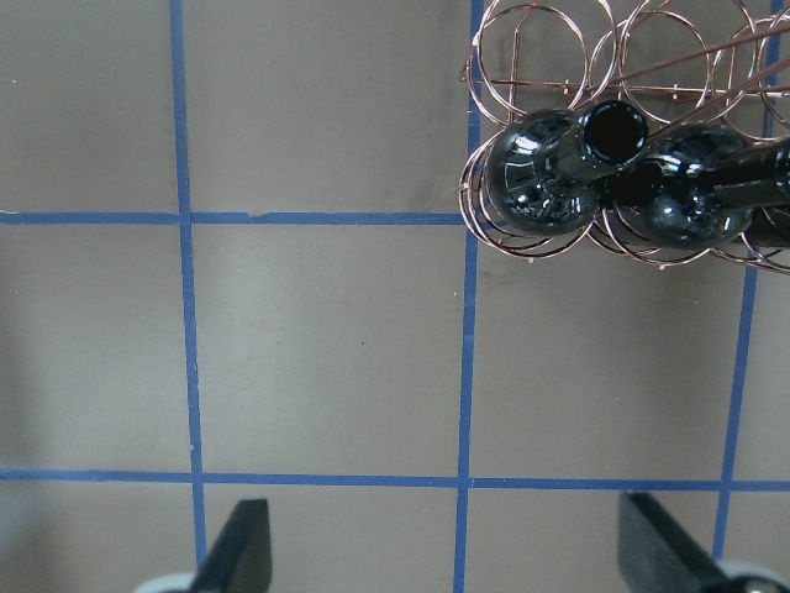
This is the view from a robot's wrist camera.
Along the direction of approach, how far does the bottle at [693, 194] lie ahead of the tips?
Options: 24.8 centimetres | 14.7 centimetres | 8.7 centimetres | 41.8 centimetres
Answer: 14.7 centimetres
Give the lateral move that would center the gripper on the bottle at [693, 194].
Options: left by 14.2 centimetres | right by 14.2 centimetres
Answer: right by 14.2 centimetres
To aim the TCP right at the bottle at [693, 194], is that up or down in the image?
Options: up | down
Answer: up
